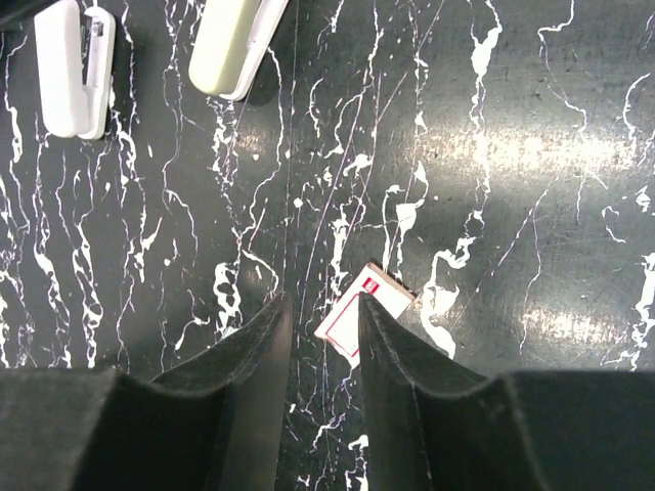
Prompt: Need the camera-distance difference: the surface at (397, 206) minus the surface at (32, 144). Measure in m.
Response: -0.113 m.

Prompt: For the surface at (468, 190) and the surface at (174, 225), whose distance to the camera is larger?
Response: The surface at (174, 225).

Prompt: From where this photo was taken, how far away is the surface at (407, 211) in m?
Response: 0.271 m.

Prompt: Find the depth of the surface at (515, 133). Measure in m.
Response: 0.242 m.

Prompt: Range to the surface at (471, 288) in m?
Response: 0.264 m.

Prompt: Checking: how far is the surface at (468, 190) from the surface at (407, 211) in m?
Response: 0.041 m.

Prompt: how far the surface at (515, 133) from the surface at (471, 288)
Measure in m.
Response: 0.101 m.

